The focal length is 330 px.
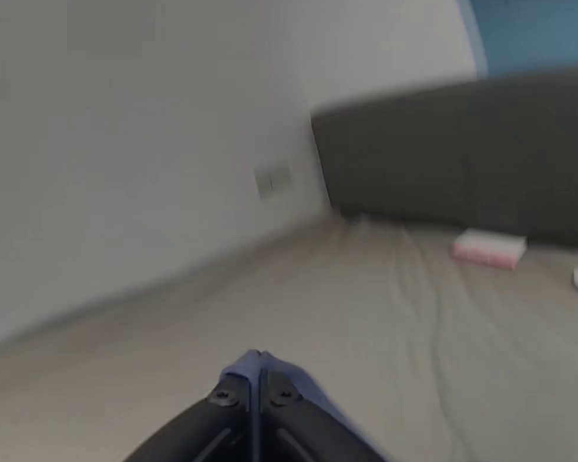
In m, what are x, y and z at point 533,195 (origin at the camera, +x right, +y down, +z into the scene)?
(0.680, -0.097, 0.772)

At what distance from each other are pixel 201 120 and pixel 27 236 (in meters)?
0.80

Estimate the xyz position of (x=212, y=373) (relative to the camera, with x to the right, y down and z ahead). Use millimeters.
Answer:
(-155, 302, 649)

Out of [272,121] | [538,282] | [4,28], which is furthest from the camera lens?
[272,121]

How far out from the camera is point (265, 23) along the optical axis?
1334mm

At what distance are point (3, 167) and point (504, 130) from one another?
158.3cm

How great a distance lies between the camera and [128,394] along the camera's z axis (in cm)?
60.9

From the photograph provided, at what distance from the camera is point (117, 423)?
52.4 centimetres

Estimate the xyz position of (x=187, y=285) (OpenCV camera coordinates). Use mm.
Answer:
(-350, 189, 1113)

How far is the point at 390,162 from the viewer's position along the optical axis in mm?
1183

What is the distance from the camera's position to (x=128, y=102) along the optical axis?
1082 mm

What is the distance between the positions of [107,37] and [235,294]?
3.480 ft

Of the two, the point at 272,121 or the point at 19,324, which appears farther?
the point at 272,121

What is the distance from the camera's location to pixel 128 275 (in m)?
1.17

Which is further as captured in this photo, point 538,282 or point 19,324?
point 19,324

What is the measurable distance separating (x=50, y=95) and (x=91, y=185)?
375mm

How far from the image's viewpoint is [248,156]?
1.38 metres

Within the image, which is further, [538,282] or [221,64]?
[221,64]

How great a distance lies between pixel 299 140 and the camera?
1.50 meters

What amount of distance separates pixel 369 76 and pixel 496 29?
51.1 centimetres

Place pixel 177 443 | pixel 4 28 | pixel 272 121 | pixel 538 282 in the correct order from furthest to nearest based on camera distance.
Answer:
pixel 272 121, pixel 4 28, pixel 538 282, pixel 177 443

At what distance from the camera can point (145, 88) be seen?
110.8 centimetres

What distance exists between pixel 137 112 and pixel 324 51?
31.79 inches
